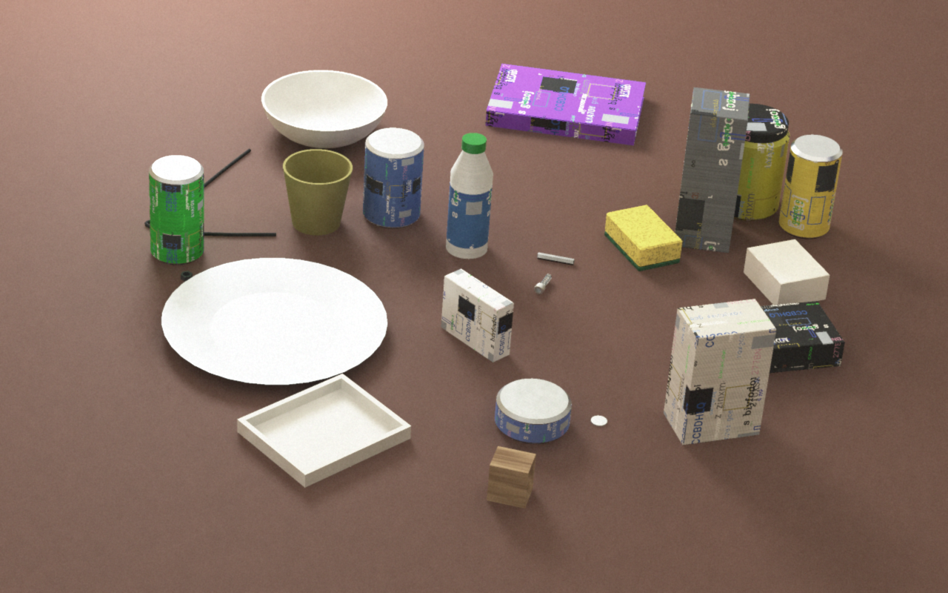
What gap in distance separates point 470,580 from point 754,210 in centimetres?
82.4

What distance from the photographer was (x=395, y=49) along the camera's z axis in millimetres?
3327

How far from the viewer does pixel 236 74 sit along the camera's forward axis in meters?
3.233

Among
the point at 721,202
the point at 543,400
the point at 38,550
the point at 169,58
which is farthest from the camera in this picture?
the point at 169,58

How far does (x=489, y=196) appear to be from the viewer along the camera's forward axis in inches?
111.47

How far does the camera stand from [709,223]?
289.5 centimetres

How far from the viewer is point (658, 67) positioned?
332.9 centimetres

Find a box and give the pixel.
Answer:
[719, 371]

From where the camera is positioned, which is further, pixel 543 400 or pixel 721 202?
pixel 721 202

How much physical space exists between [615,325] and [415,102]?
0.588 metres

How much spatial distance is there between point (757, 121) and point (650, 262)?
0.797ft

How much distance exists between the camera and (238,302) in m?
2.746

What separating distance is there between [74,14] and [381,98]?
1.785ft

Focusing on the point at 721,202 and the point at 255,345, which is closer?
the point at 255,345

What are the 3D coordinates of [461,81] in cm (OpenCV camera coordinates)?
(-1.7, -30.7, 325.8)

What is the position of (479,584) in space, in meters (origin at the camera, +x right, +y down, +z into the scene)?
(0.006, 0.296, 2.349)

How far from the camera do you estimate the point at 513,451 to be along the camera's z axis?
246.1 centimetres

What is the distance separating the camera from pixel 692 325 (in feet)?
8.226
